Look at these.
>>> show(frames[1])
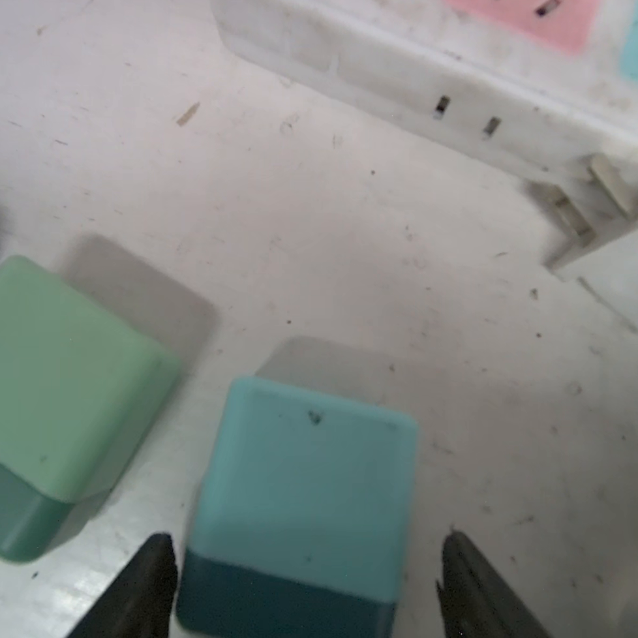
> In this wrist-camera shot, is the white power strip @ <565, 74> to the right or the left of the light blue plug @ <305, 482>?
right
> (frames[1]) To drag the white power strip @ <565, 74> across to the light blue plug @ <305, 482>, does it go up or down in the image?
down
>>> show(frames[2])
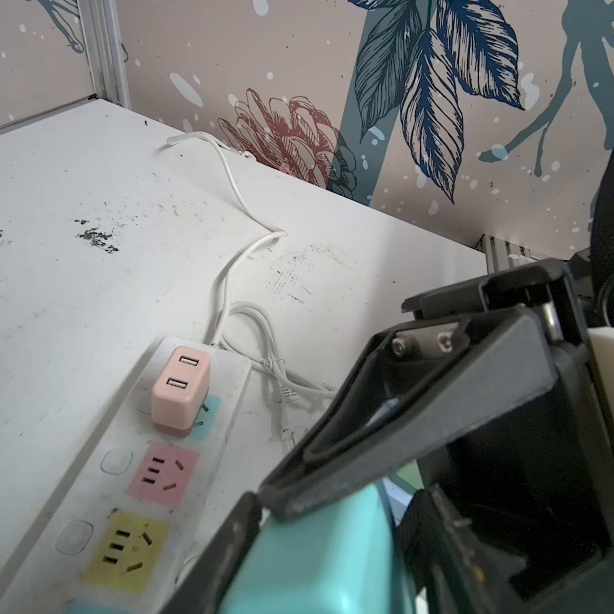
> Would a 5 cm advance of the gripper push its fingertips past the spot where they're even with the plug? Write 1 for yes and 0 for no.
0
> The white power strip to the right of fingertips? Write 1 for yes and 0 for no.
0
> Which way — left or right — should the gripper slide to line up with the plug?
left
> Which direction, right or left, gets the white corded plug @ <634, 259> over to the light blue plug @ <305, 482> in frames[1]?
left
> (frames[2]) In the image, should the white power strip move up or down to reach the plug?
up
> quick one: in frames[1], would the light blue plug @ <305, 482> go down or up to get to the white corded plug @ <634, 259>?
up
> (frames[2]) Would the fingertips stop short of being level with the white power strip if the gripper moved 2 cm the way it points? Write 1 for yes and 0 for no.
1
